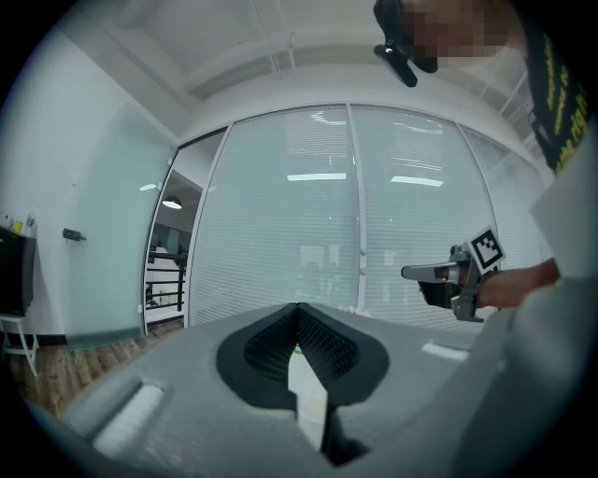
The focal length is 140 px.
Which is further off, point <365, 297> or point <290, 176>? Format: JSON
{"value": "point <290, 176>"}
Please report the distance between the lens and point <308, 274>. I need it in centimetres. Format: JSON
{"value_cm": 70.1}
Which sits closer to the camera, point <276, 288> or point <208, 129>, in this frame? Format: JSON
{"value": "point <276, 288>"}
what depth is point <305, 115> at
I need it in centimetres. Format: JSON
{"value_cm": 94.6}
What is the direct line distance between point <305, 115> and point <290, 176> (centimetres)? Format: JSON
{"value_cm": 64.8}
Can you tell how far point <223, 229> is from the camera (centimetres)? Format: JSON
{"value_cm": 85.7}
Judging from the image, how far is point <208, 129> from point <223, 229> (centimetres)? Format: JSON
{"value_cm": 129.7}
